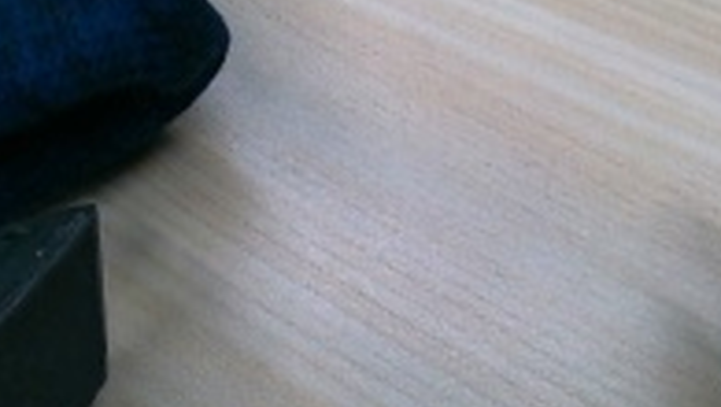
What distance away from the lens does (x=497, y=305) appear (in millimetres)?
108

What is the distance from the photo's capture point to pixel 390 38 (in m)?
0.129

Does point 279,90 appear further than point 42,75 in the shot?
Yes

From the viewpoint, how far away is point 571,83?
126 mm

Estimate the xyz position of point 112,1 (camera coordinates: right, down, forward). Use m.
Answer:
(-0.031, -0.025, 0.100)

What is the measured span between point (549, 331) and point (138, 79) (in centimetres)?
6.1

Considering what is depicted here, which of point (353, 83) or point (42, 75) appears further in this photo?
point (353, 83)

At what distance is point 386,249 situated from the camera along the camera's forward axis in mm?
112

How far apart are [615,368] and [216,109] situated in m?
0.068

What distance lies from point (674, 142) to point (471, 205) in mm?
33

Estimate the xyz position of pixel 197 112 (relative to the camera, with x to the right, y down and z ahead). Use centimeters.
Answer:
(-2.5, -1.4, 12.2)

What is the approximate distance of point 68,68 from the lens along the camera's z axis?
9.5 cm

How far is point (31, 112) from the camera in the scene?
3.75 inches

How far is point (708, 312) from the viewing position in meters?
0.109

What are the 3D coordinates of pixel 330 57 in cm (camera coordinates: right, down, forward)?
(-0.5, -2.3, 12.7)

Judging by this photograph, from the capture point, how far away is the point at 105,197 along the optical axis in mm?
106

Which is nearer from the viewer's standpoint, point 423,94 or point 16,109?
point 16,109

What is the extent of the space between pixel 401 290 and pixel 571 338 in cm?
2.3

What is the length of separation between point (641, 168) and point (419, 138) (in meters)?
0.033

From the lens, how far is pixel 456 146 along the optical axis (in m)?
0.120
